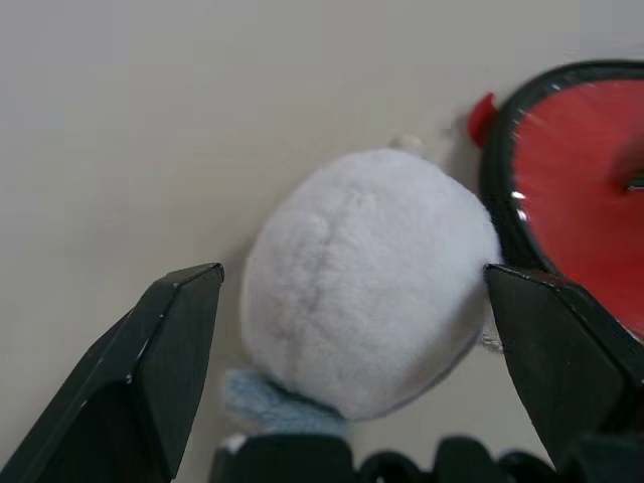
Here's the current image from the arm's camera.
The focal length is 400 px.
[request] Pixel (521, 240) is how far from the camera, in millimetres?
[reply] 148 millimetres
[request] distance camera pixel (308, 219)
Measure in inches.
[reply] 3.9 inches
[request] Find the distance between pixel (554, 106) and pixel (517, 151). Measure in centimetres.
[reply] 3.8 centimetres
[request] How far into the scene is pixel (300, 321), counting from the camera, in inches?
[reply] 3.5 inches
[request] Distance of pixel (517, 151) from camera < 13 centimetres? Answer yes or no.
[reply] No
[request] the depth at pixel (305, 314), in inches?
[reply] 3.5 inches
